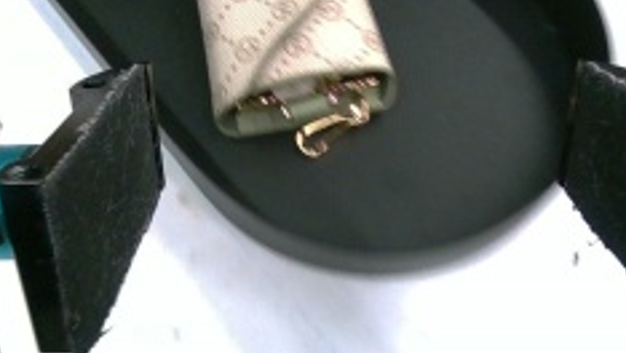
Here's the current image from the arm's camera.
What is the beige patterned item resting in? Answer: A black tray
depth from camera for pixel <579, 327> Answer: about 18.1 cm
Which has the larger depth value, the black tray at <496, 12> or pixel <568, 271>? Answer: the black tray at <496, 12>
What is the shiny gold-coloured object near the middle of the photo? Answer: A metal clasp or hook
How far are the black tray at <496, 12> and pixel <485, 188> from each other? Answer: about 7.5 cm
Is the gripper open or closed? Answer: Open
